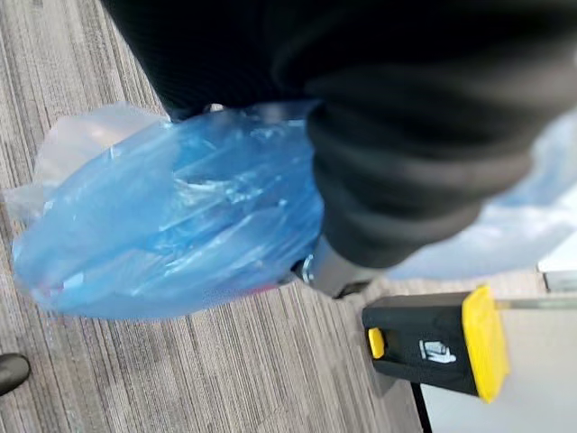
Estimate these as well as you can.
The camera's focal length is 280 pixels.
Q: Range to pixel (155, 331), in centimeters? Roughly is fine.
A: 59
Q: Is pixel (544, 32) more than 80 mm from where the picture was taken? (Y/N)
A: N
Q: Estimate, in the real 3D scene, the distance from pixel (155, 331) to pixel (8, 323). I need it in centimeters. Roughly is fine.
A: 23
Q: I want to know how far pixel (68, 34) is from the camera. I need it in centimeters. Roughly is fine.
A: 56
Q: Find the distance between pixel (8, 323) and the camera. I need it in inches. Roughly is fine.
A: 18
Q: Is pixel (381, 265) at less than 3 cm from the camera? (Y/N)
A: N
